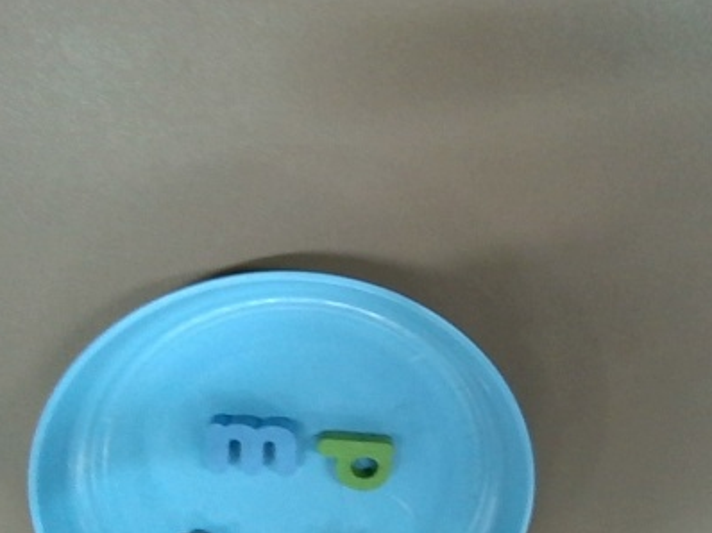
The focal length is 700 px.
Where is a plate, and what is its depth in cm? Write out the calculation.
Pixel: (99, 415)
Edges: (29, 482), (534, 482)
Size in pixels = 534 - 29 = 505 px
True size ≈ 19.7 cm
Depth = focal length · true size / size in pixels = 700 · 19.7 / 505 = 27.3 cm
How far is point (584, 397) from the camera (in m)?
0.314
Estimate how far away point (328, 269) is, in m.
0.278
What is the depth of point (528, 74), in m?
0.264
